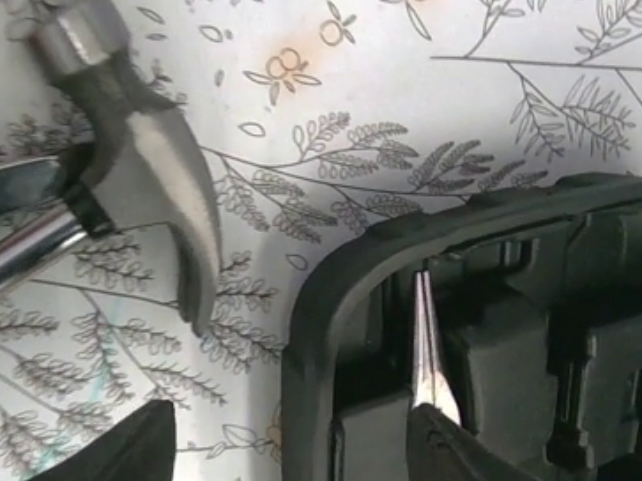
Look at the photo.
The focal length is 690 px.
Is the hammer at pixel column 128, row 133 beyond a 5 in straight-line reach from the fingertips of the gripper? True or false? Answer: False
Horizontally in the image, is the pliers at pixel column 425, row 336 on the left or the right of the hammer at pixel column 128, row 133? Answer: Right
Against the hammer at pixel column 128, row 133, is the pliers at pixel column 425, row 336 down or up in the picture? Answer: Down
